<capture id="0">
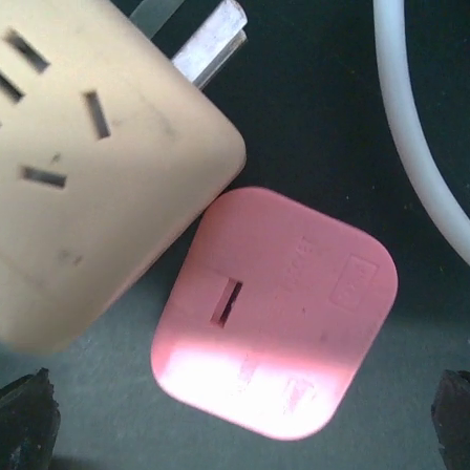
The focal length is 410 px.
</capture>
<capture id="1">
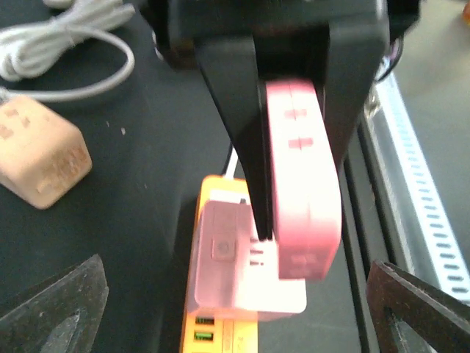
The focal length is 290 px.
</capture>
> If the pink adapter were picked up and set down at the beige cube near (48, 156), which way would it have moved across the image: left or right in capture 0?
left
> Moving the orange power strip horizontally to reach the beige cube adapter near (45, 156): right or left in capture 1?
left
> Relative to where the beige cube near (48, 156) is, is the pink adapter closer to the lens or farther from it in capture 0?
farther
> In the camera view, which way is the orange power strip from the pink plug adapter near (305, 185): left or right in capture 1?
left
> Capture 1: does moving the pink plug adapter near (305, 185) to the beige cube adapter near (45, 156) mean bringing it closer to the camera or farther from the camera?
farther
